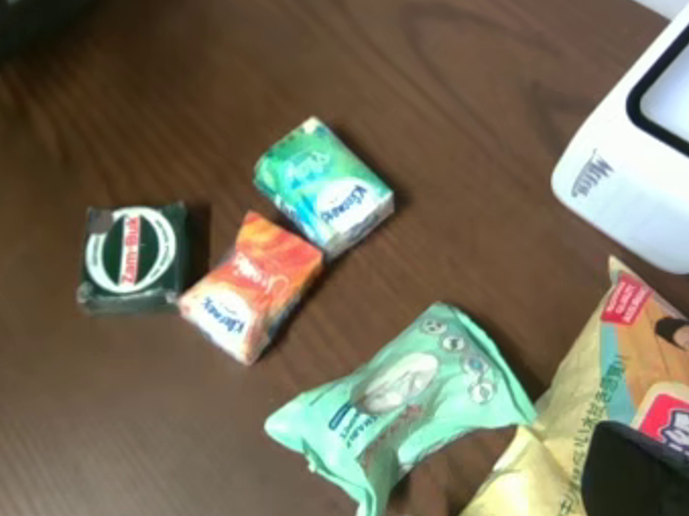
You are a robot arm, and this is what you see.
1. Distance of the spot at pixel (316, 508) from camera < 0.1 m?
No
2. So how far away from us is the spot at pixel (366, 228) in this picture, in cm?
39.0
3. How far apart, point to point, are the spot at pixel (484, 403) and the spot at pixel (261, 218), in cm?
15.4
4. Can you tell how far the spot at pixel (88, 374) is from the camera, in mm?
372
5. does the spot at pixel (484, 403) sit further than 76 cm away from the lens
No
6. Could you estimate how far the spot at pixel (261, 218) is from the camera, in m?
0.378
